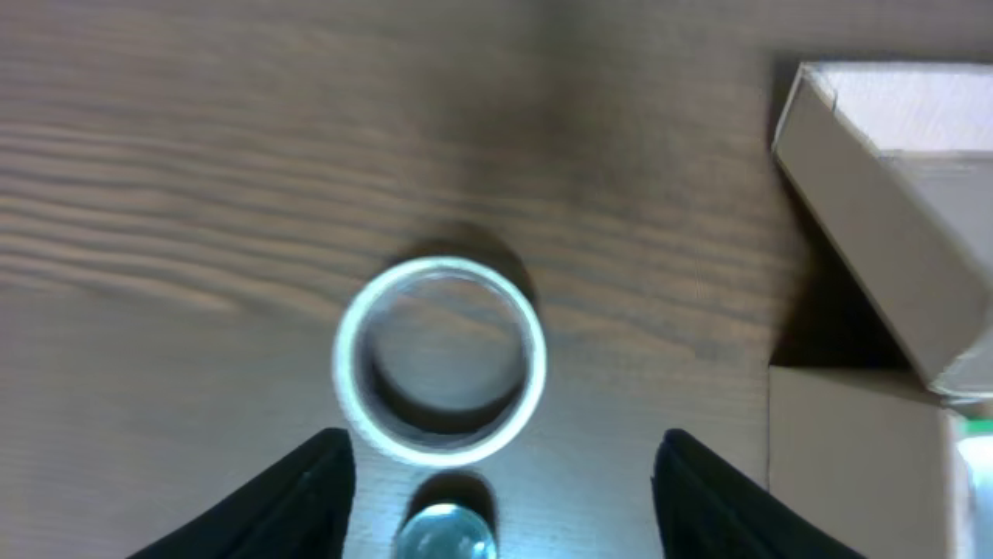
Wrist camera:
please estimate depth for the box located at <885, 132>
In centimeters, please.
About 22.9 centimeters
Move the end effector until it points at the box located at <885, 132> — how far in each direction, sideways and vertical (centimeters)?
Right: 17.8 centimeters / up: 3.2 centimeters
